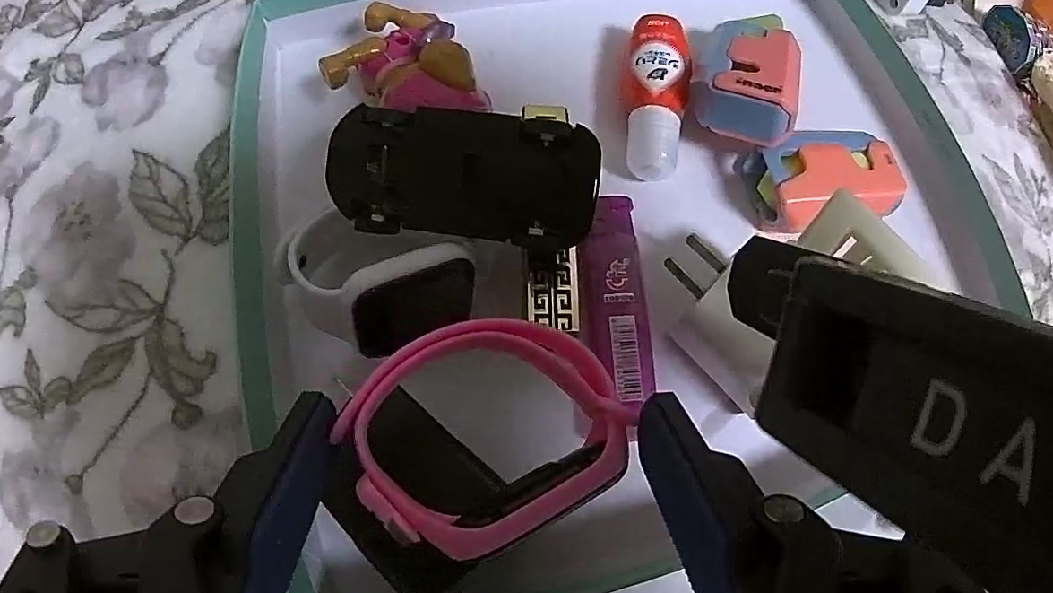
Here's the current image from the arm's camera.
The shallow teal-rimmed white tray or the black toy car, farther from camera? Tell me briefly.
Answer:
The farther one is the shallow teal-rimmed white tray.
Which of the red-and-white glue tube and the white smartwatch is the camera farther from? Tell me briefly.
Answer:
the red-and-white glue tube
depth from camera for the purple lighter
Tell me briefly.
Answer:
Close to 17 cm.
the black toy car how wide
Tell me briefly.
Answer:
Best guess: 3 cm.
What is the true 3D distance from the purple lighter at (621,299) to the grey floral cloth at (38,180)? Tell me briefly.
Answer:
Just about 27 cm.
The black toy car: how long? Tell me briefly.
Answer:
It measures roughly 8 cm.
